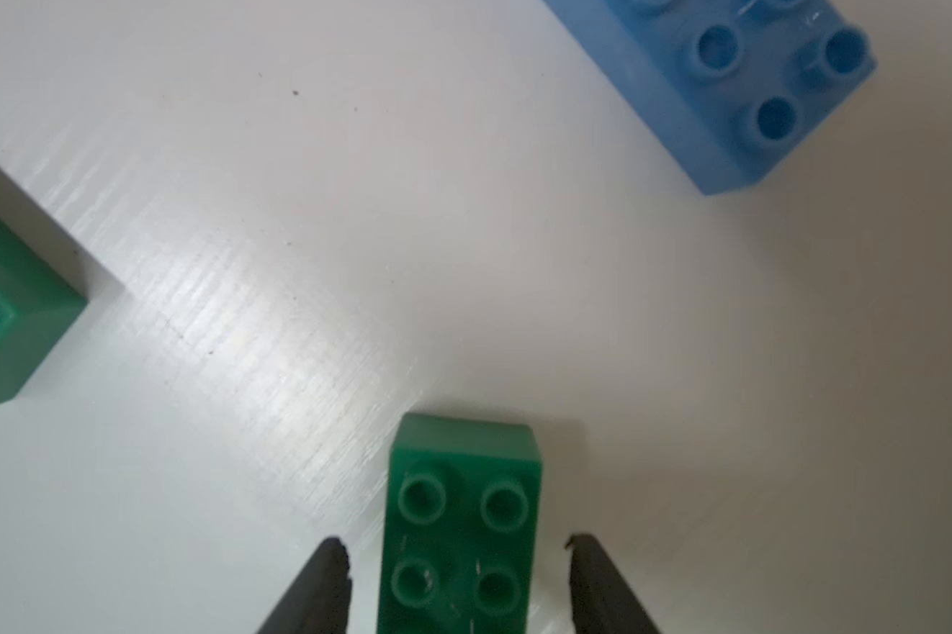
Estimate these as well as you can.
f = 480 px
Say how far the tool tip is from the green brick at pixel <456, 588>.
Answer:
The green brick at pixel <456, 588> is located 3 mm from the end effector's fingertips.
